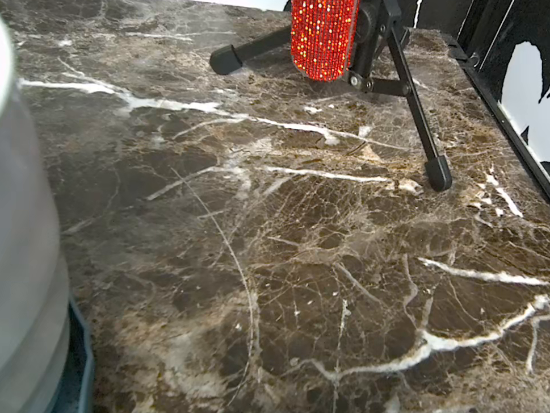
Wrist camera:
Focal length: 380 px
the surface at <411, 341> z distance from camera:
18.0 cm
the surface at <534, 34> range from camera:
35.3 cm
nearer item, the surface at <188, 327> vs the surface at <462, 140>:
the surface at <188, 327>
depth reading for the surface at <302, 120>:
27.8 cm
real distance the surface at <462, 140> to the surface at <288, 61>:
15.5 cm
